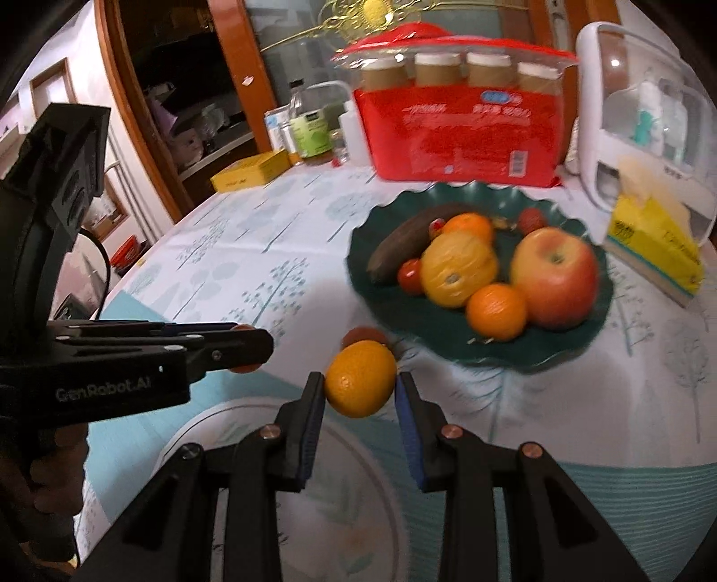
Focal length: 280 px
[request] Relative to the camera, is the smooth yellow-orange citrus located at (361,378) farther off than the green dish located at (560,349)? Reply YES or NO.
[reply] NO.
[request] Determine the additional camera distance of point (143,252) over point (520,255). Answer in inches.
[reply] 35.1 inches.
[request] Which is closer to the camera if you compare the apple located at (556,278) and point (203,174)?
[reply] The apple located at (556,278).
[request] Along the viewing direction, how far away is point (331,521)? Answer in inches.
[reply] 4.8 inches.
